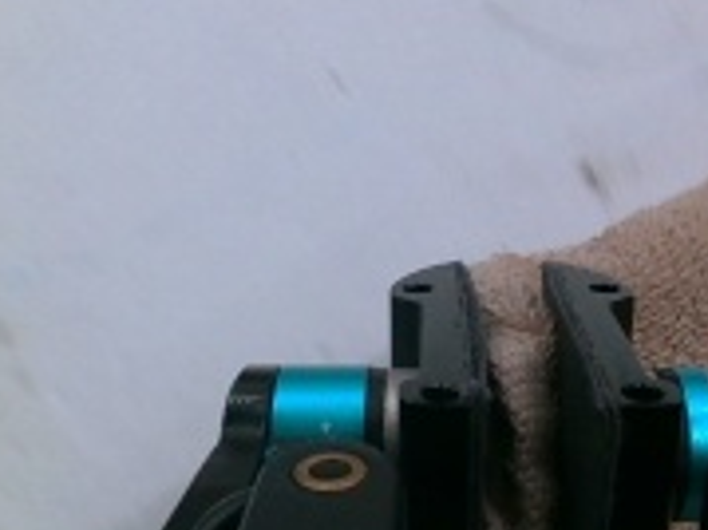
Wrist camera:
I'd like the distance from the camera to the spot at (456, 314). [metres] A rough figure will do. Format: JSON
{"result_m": 0.09}
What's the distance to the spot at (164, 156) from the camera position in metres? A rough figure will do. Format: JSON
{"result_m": 0.17}
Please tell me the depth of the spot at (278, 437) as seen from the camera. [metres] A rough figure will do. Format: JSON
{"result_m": 0.08}
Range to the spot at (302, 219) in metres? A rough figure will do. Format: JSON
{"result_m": 0.16}
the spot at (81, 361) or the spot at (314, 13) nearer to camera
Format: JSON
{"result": "spot at (81, 361)"}
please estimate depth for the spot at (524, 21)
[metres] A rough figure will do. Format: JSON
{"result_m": 0.20}
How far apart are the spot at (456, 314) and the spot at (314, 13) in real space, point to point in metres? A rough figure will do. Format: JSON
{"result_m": 0.12}
